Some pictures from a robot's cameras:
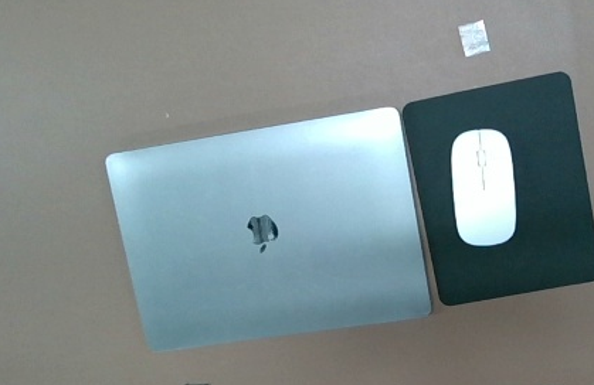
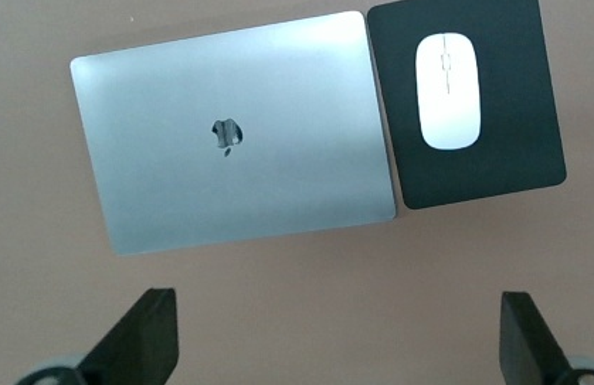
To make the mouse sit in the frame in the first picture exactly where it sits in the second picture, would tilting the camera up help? No.
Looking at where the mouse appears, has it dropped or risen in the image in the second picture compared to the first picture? Risen.
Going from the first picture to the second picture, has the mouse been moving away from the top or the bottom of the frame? The bottom.
